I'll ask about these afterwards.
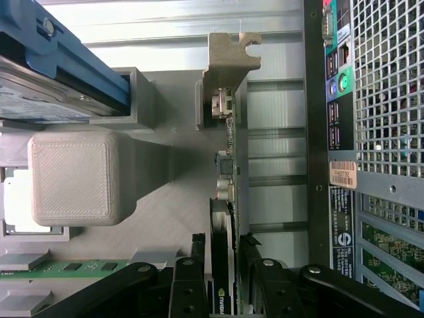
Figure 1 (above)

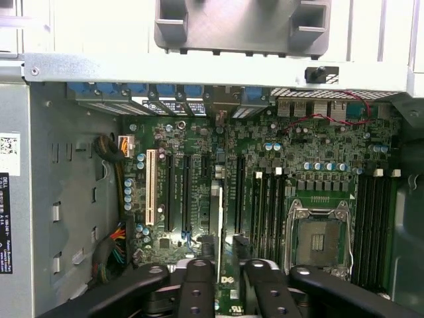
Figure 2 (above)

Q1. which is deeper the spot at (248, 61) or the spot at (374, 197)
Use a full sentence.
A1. Given the spot at (248, 61) and the spot at (374, 197), the farther one from the lens is the spot at (374, 197).

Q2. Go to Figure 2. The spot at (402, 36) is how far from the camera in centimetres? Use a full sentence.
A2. In camera coordinates, the spot at (402, 36) has a depth of 31.3cm.

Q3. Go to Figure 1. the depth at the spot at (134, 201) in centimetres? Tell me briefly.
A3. From the lens, the spot at (134, 201) is about 8.8cm away.

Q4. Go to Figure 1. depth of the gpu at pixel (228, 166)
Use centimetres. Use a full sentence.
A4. The range from the camera to the gpu at pixel (228, 166) is 14.2cm.

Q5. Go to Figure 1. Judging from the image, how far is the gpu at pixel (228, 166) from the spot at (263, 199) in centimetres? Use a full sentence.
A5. The distance from the gpu at pixel (228, 166) to the spot at (263, 199) is 9.1cm.

